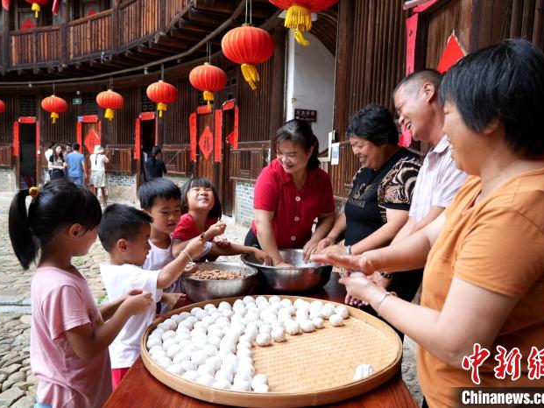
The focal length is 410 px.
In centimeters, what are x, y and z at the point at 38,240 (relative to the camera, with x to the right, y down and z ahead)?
(-89, 14, 155)

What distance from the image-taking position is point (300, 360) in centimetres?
139

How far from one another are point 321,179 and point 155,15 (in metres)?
9.12

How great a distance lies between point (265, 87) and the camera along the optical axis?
8.26 meters

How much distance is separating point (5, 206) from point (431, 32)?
13224mm

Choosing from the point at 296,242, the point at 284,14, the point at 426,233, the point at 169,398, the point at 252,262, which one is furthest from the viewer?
the point at 284,14

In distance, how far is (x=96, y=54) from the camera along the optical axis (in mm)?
12018

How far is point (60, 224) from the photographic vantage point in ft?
5.01

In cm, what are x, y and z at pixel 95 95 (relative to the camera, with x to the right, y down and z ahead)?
(-638, -392, 1478)

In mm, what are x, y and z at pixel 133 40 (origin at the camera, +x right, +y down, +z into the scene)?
(-3693, -4357, 10894)

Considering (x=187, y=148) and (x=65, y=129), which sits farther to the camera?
(x=65, y=129)

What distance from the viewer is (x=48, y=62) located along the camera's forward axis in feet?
43.5

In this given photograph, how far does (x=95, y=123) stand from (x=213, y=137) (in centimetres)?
625

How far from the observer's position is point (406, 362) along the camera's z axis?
330 centimetres

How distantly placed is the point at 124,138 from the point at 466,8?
12.7m

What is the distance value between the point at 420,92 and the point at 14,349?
12.1ft

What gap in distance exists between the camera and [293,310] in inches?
70.4

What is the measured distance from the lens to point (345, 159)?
550 centimetres

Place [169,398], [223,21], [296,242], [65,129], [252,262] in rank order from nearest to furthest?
[169,398], [252,262], [296,242], [223,21], [65,129]

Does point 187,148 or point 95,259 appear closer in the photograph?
point 95,259

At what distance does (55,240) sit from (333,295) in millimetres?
1268

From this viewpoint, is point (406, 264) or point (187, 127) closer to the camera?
point (406, 264)

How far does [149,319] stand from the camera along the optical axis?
1.85m
